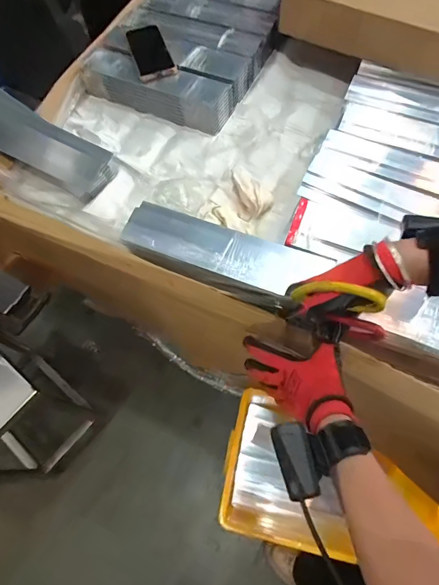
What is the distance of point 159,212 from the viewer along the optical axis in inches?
23.28

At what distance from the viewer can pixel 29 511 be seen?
3.557ft

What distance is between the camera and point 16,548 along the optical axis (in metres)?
1.05

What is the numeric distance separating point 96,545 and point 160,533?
0.20 meters

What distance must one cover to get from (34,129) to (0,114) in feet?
0.19

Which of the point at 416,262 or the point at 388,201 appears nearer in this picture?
the point at 416,262

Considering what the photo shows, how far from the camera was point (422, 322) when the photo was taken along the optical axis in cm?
50.5

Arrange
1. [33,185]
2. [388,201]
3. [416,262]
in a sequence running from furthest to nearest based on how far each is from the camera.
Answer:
[33,185], [388,201], [416,262]

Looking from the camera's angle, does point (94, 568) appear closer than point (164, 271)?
No

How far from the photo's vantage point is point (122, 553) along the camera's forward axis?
3.849 feet

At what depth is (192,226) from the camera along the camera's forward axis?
0.58 m

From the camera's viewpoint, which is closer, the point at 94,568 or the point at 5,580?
the point at 5,580

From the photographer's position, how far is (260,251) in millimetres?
562

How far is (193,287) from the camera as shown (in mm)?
541

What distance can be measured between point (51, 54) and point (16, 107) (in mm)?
788

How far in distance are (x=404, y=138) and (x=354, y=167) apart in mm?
126

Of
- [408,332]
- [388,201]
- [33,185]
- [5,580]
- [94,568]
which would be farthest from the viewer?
[94,568]

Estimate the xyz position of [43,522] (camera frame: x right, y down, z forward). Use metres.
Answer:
(-0.542, 0.710, 1.132)

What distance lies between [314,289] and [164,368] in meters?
0.86

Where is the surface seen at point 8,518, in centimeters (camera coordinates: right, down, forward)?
(-61.3, 65.6, 106.5)

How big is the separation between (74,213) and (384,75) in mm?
649

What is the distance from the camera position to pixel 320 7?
0.69 m

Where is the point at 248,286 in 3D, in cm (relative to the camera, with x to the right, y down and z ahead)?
(4.3, -0.9, 54.3)
